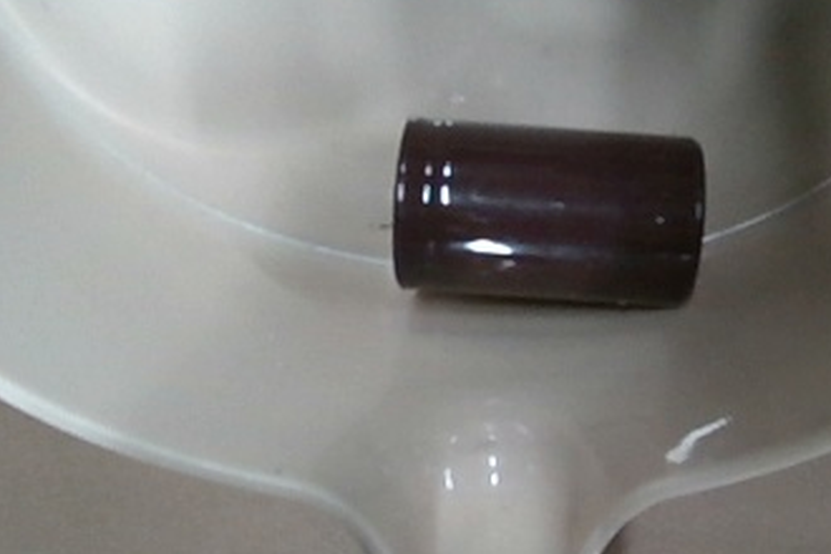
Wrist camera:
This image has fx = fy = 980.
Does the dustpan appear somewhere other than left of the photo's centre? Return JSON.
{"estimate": "no"}
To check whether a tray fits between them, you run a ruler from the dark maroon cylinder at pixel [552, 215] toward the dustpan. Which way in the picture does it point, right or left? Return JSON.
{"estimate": "left"}
